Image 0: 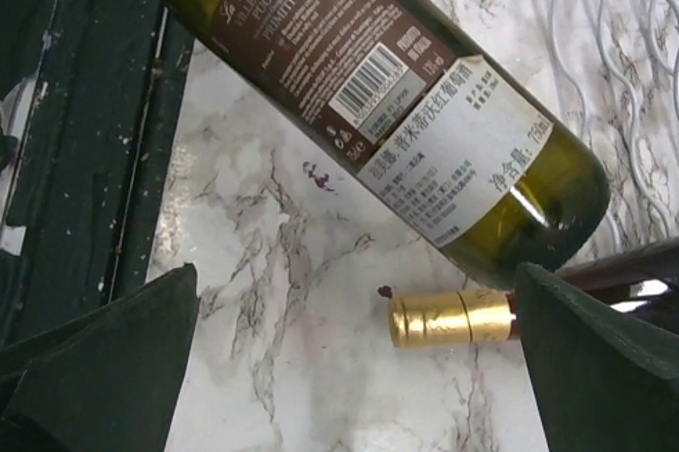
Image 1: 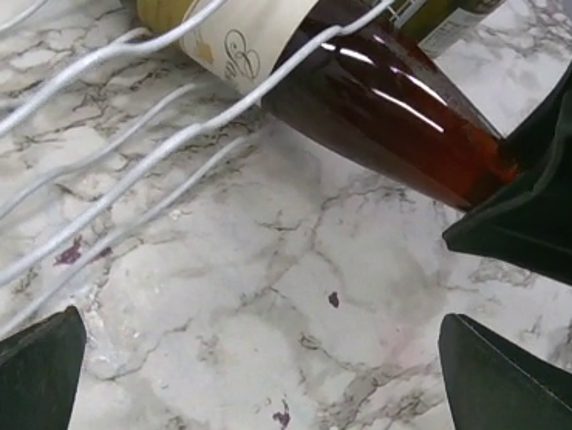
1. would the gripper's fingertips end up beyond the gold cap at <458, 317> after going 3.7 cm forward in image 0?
no
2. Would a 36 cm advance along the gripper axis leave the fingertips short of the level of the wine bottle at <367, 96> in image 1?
no
